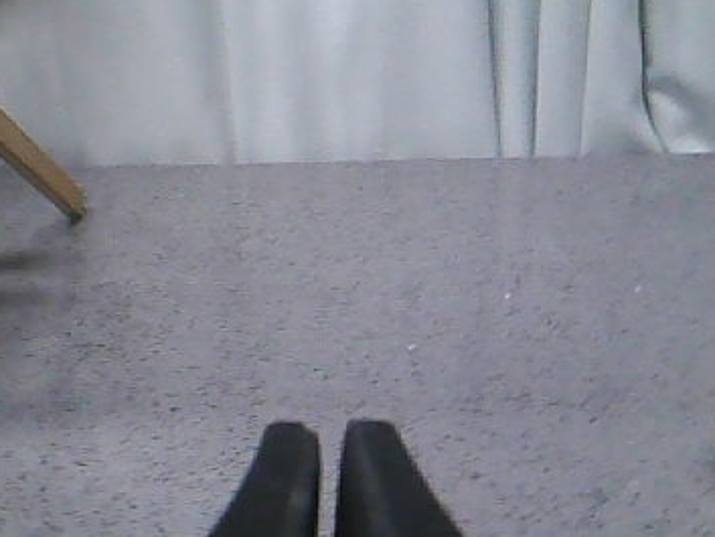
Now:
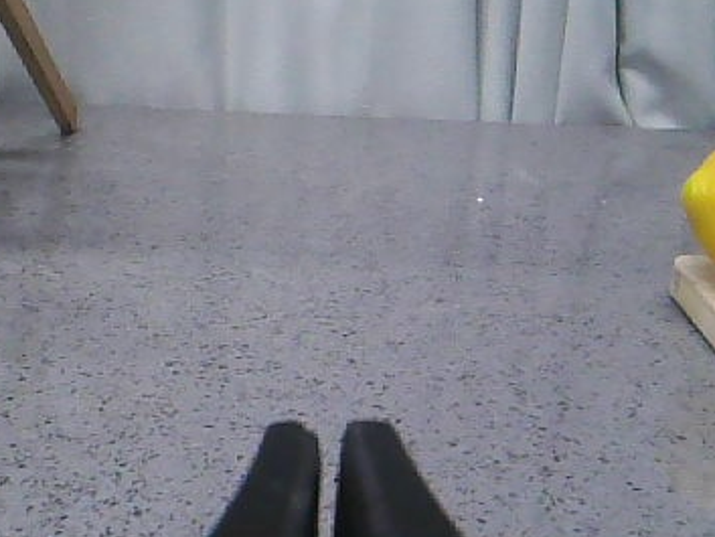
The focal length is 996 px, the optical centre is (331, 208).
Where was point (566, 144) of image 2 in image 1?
[593, 192]
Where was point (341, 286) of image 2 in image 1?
hidden
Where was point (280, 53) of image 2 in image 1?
[287, 100]
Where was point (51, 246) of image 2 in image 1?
[70, 417]
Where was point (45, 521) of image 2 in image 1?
out of view
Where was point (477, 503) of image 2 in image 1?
out of view
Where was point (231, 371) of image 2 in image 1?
out of view
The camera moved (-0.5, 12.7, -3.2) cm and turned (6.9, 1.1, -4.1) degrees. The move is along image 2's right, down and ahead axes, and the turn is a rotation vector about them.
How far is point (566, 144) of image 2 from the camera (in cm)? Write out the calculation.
Same point in image 1: (593, 192)
Lens distortion: small
Without the rotation = (593, 192) rotated by (-6.9, -1.1, 4.1) degrees = (570, 330)
Parallax in y = 330 - 144 = 186 px
Pixels from centre = 330 - 208 = 122 px
Depth = (focal length · move down - pixels from centre · move ahead) / parallax = (996 · 12.7 - 122 · (-3.2)) / 186 = (12649.2 - (-390.4)) / 186 = 13039.6 / 186 = 70.1 cm
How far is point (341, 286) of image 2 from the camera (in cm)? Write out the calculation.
Same point in image 1: hidden, so can't triangulate
Depth ≈ 45.0 cm
